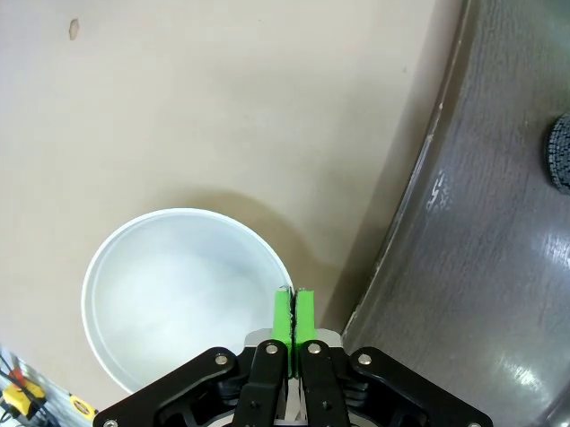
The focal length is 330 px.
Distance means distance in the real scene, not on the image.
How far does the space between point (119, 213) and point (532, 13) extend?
0.30m

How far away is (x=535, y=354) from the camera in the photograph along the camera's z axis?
184 mm

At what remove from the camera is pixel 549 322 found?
0.18m

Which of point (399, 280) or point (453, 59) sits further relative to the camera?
point (399, 280)

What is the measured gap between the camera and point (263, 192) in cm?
18.3

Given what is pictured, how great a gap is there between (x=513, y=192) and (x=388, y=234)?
83 millimetres

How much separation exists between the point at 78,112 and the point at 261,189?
0.14 metres

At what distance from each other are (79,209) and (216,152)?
4.57 inches

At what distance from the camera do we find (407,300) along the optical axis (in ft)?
0.60

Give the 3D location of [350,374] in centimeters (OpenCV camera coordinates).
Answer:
(2.0, 5.0, 9.2)

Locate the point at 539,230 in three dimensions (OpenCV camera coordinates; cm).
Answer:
(16.0, 1.0, 16.2)

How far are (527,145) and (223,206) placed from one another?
0.18 meters

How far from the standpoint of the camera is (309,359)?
95mm

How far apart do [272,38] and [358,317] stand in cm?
16.9

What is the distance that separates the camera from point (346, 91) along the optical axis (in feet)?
0.53

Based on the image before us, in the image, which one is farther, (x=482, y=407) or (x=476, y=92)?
(x=482, y=407)

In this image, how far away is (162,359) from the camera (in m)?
0.18

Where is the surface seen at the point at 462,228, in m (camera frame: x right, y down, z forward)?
(0.102, 0.008, 0.169)

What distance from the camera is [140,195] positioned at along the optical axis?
0.634ft

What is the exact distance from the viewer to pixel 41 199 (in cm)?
20.6
